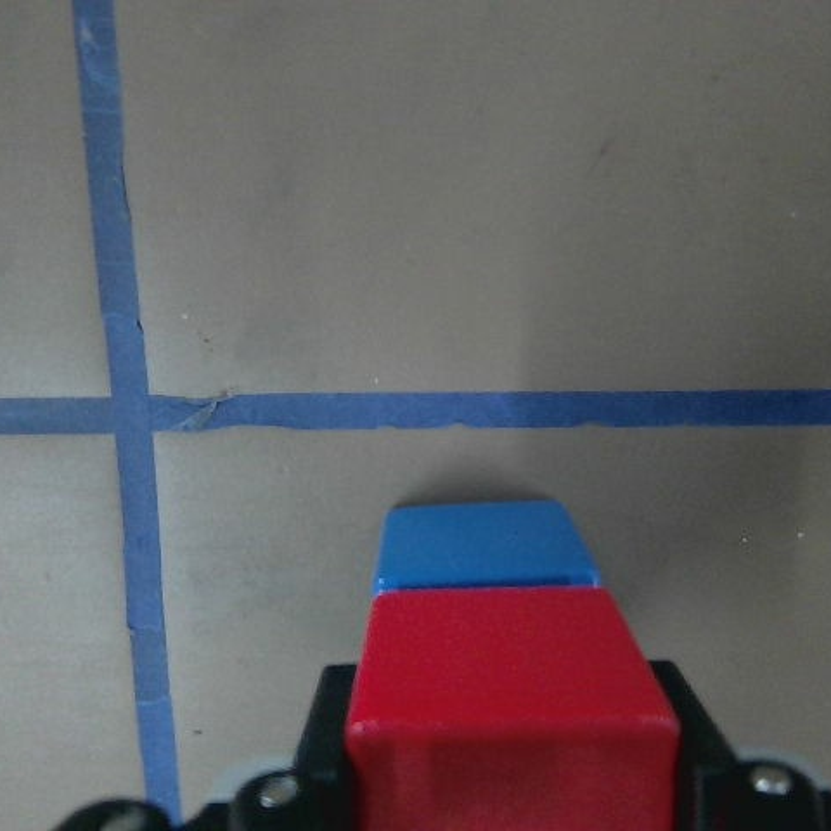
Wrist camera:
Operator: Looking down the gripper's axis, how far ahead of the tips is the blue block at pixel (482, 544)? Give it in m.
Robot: 0.034 m
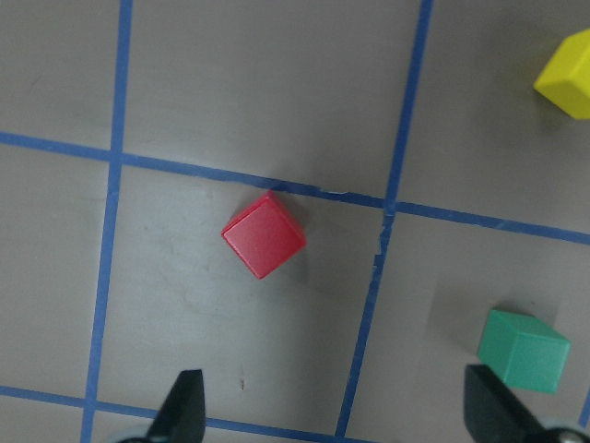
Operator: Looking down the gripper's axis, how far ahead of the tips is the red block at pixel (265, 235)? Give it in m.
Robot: 0.174 m
